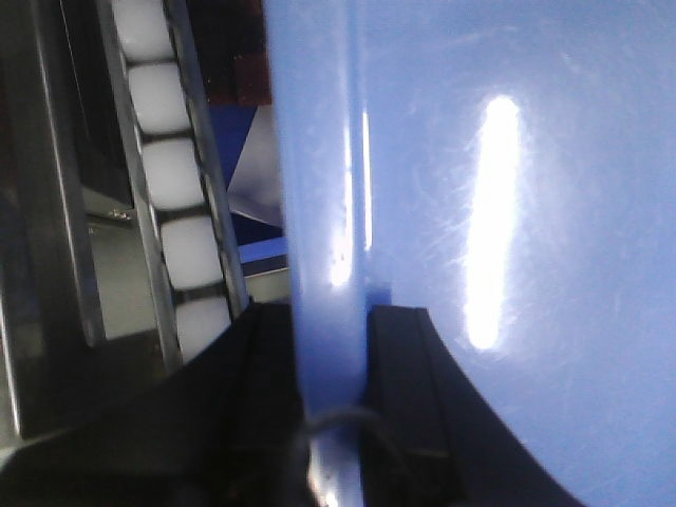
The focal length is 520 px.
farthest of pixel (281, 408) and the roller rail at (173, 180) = roller rail at (173, 180)
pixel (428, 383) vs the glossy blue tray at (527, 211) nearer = pixel (428, 383)
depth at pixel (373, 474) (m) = 0.083
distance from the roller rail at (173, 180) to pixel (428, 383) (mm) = 168
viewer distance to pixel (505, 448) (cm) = 6.9
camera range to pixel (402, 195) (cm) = 13.8
